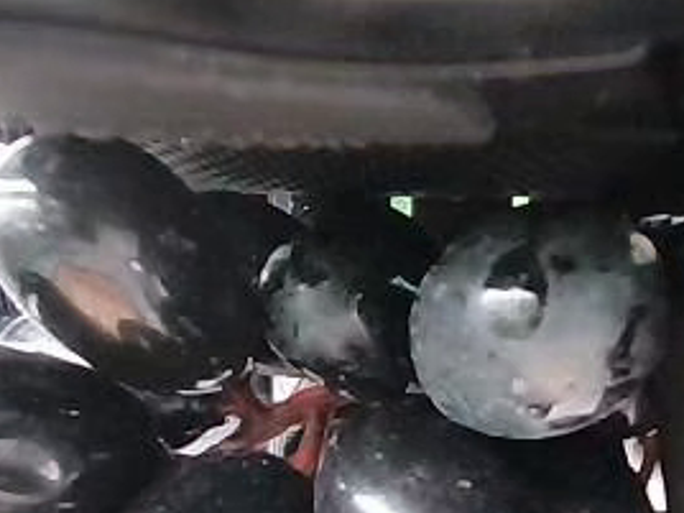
Report the depth value at the spot at (657, 131). The camera is separated from the spot at (657, 131) by 6.3 centimeters.
Depth of the spot at (315, 361) from the viewer? The z-distance from the camera to the spot at (315, 361) is 7.9 centimeters.
what is distance of the spot at (483, 220) to the camera In camera coordinates, the spot at (483, 220) has a depth of 7.3 centimeters.
More than 2.9 centimeters between the camera and the spot at (677, 264)? True or false? True.
Where along the depth axis is the spot at (315, 156), counting from the camera? From the viewpoint of this photo, the spot at (315, 156) is 7.6 centimeters away.
